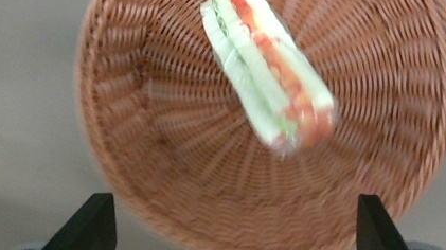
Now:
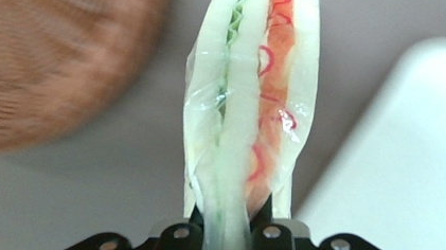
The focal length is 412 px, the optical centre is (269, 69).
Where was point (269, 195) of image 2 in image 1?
moved
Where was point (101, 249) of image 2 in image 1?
on the gripper
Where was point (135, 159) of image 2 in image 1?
[409, 229]
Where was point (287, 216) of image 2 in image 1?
moved
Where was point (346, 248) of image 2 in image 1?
on the gripper
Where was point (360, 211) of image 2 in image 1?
out of view
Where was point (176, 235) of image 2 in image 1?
on the gripper
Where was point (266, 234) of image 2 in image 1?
on the gripper
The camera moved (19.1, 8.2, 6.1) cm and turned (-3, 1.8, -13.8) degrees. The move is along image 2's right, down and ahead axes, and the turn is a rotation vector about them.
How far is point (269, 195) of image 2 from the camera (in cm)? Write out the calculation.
Match in image 1: it moved, so can't triangulate
Depth: about 13.0 cm
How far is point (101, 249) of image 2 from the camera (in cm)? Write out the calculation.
Match in image 1: it moves with the camera, so can't triangulate
Depth: about 10.7 cm
